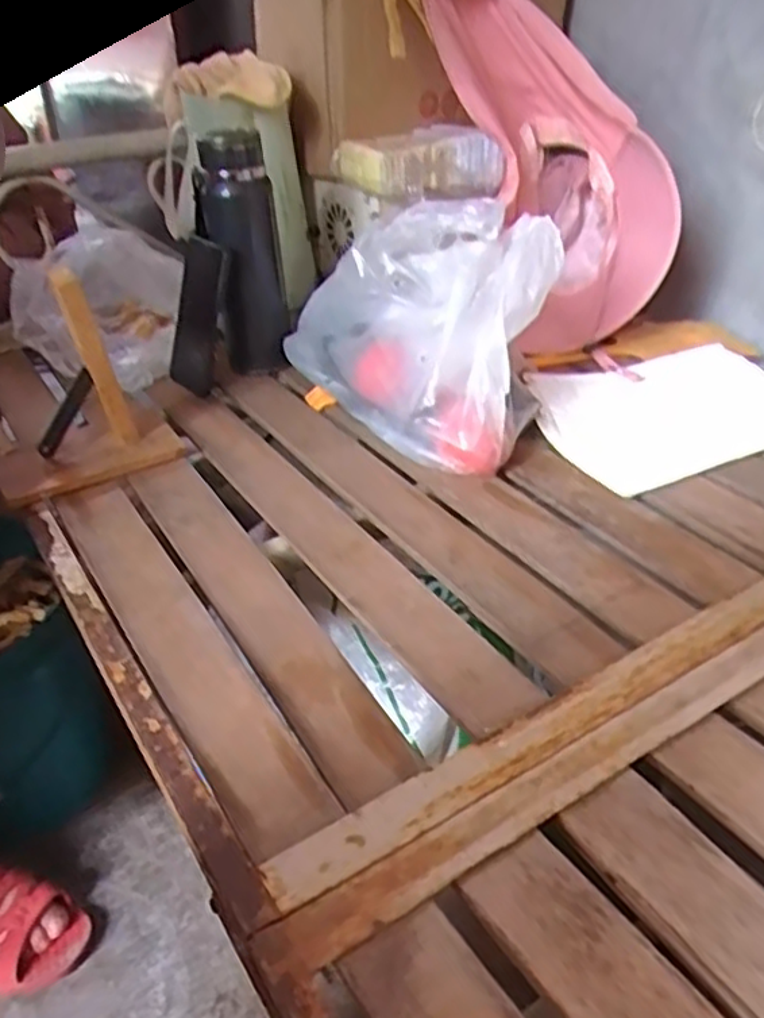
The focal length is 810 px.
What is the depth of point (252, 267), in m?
0.890
